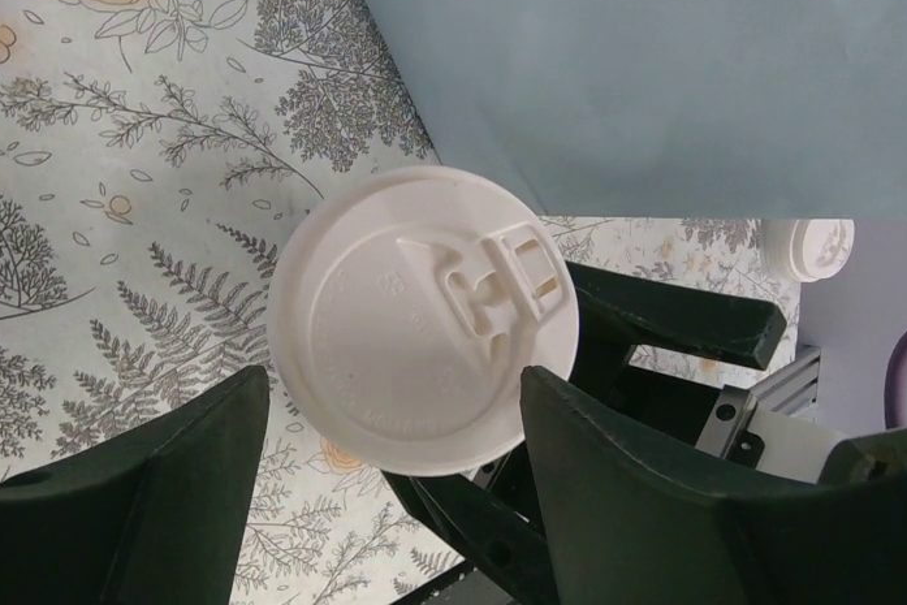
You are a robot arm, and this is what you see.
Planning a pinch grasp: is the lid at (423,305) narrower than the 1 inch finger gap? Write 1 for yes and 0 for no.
0

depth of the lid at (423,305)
The camera is 5.9 inches from the lid at (423,305).

